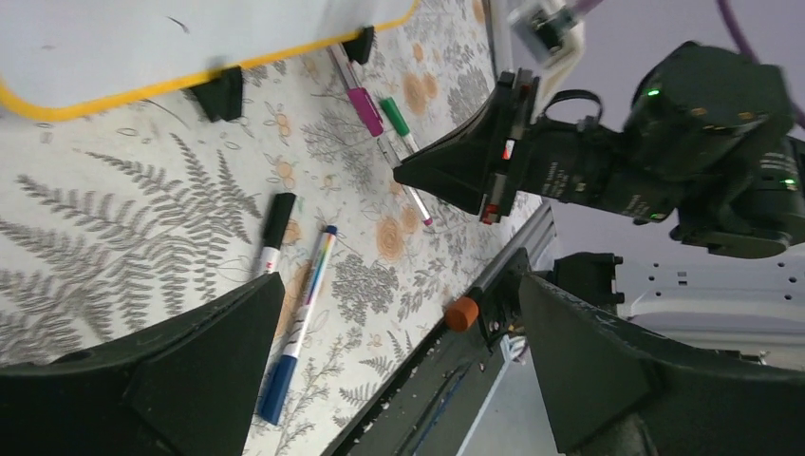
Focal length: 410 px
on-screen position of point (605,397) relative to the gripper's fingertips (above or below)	Below
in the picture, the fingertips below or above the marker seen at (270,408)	Above
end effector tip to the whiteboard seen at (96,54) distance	16 cm
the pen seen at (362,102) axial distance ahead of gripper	23 cm
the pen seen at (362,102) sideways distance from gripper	Left by 3 cm
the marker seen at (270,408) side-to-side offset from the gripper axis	Left by 8 cm
